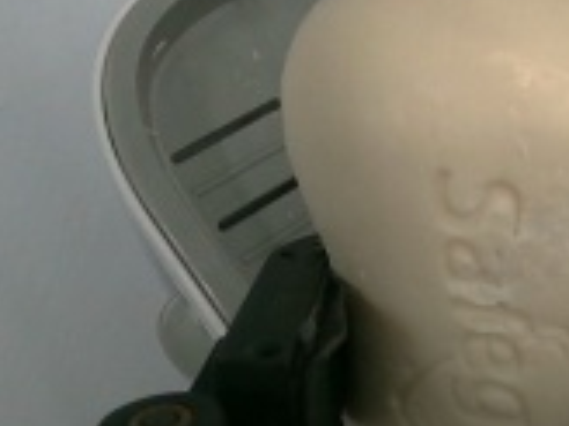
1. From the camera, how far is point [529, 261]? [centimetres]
Looks like 7.5 cm.
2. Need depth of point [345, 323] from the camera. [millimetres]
It's roughly 89 mm from the lens.
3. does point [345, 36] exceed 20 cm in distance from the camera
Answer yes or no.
no
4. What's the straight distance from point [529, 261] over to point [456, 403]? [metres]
Somewhere around 0.019 m.
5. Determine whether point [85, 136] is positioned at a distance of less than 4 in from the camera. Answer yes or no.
no
